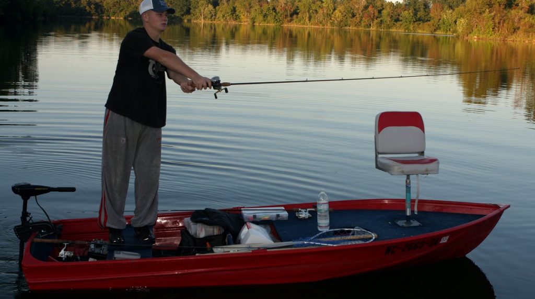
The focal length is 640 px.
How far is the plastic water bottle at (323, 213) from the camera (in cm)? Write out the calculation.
Edges: (322, 191), (323, 231)
Actual span ≈ 36.9 cm
Span in pixels = sqrt((323 - 322)^2 + (231 - 191)^2) = 40 px
Depth = focal length * actual span / span in pixels = 640 * 36.9 / 40 = 590.4 cm
